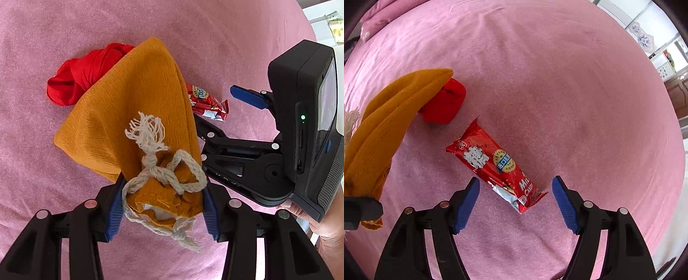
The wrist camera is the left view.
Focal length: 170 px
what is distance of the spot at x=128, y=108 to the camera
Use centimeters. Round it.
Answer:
10 cm
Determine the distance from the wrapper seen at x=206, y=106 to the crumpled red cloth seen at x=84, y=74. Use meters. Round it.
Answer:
0.15 m
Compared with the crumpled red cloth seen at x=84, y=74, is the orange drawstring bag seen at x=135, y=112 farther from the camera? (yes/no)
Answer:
no
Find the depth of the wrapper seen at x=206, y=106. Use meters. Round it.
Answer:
0.22 m
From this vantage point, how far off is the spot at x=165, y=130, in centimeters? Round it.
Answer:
11 cm
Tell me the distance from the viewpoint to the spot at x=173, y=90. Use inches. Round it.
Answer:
4 in
